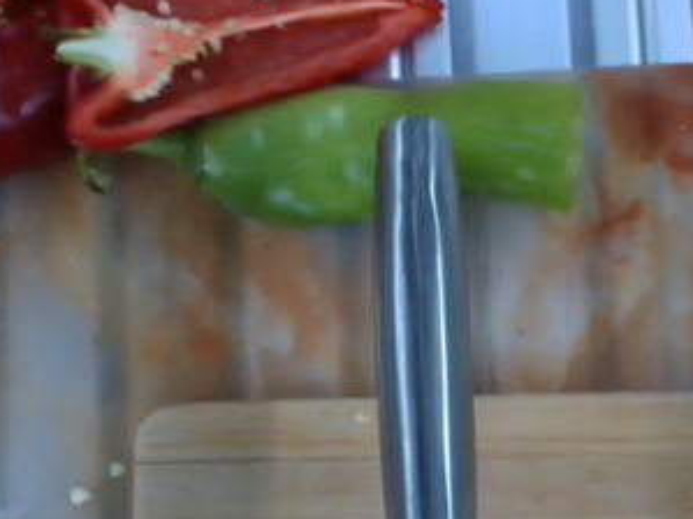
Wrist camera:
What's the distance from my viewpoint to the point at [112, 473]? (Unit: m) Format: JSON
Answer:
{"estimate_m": 0.346}
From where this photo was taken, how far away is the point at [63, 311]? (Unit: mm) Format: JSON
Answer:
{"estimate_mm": 360}
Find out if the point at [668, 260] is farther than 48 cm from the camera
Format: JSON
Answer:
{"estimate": false}
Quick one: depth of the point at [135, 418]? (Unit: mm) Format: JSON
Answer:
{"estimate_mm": 349}
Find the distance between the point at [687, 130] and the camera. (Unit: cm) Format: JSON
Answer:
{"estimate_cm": 33.6}
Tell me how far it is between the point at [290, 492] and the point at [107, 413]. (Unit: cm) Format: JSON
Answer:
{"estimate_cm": 7.1}
